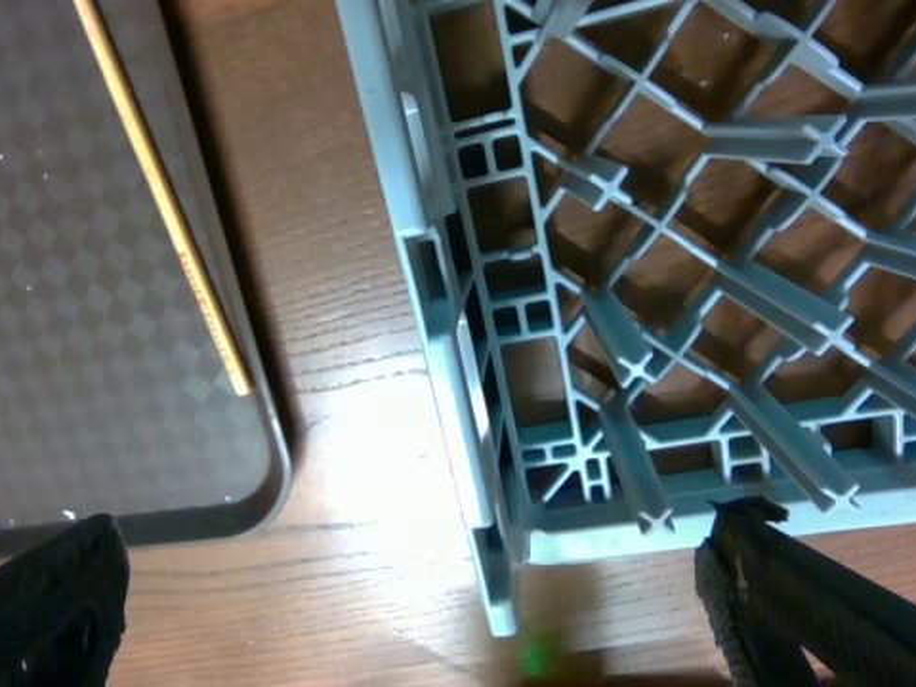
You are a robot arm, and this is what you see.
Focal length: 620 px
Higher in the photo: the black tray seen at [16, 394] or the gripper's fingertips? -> In the photo, the black tray seen at [16, 394] appears higher than the gripper's fingertips.
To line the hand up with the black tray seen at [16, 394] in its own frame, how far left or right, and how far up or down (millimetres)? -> Go 205 mm to the left and 89 mm down.
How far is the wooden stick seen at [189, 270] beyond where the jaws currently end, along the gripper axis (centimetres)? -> Approx. 20.2 cm.
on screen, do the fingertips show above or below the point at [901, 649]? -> In the frame, the fingertips are above the point at [901, 649].
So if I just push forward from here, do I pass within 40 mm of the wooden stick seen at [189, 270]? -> no
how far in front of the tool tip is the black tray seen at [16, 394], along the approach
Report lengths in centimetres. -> The black tray seen at [16, 394]: 21.0 cm.
